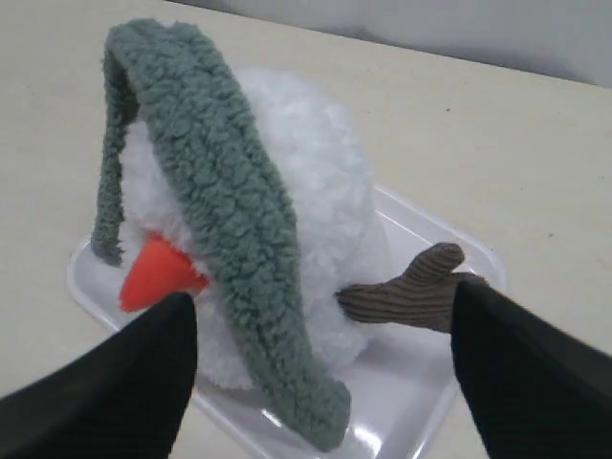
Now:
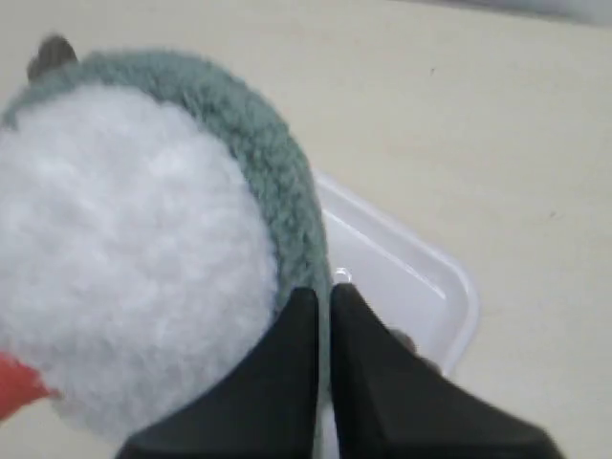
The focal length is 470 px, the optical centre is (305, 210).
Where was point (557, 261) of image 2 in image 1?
[554, 270]
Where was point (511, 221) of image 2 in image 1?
[514, 232]
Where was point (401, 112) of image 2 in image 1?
[422, 131]
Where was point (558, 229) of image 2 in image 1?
[558, 243]
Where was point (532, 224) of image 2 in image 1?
[533, 236]
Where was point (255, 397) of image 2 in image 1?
on the gripper
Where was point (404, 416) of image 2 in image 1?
on the gripper
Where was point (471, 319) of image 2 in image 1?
hidden
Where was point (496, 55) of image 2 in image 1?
[511, 91]
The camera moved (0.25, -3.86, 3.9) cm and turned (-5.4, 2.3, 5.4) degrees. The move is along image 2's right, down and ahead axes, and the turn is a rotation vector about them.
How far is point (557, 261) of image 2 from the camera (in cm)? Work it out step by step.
Match in image 1: (554, 270)
Lens distortion: small
With the camera's turn undone = (554, 270) rotated by (5.4, -2.3, -5.4) degrees = (531, 203)
Shift in y = 203 - 261 = -58 px
Pixels from centre = 203 - 210 = -7 px
Depth = (focal length * move down - pixels from centre * move ahead) / shift = (470 * (-3.86) - (-7) * 3.9) / (-58) = (-1814.2 - (-27.3)) / (-58) = -1786.9 / (-58) = 30.8 cm
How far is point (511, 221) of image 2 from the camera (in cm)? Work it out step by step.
Match in image 1: (514, 232)
Lens distortion: small
With the camera's turn undone = (514, 232) rotated by (5.4, -2.3, -5.4) degrees = (491, 169)
Shift in y = 169 - 221 = -52 px
Pixels from centre = 169 - 210 = -41 px
Depth = (focal length * move down - pixels from centre * move ahead) / shift = (470 * (-3.86) - (-41) * 3.9) / (-52) = (-1814.2 - (-159.9)) / (-52) = -1654.3 / (-52) = 31.8 cm
